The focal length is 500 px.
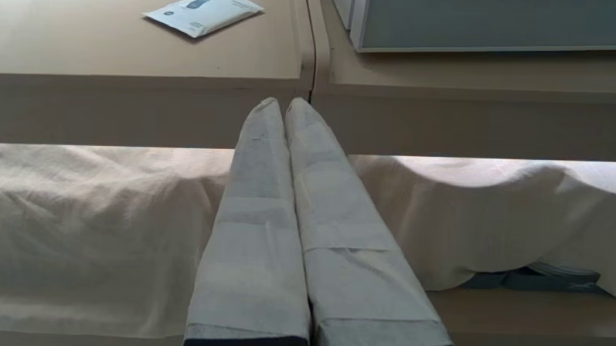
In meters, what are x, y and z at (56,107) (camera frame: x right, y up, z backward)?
(-0.280, 0.072, -0.522)

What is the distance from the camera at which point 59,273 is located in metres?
0.828

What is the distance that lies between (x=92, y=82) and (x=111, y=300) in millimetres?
480

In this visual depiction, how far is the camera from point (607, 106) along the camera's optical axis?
1.897ft

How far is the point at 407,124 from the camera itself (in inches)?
22.70

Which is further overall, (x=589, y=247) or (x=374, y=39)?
(x=589, y=247)

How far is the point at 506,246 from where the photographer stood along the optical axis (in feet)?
2.930

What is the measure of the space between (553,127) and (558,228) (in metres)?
0.333

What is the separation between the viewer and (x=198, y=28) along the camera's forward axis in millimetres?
576

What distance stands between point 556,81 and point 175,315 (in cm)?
65.6

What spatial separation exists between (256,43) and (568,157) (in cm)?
38.7

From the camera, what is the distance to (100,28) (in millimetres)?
576

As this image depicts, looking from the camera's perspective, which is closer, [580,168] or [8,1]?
[8,1]

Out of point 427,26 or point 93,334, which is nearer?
point 427,26

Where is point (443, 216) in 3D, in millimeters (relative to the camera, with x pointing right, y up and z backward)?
(210, -68, -847)

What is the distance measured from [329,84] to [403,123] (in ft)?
0.332

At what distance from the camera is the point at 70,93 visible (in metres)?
0.511

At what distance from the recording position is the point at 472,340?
93.3cm

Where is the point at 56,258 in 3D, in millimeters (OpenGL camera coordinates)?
(-430, -147, -817)

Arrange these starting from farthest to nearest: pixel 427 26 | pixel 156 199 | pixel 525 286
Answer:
pixel 525 286, pixel 156 199, pixel 427 26

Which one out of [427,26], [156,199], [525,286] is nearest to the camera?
[427,26]

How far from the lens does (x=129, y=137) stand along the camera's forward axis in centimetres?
56.1

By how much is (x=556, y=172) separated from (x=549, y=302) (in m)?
0.263
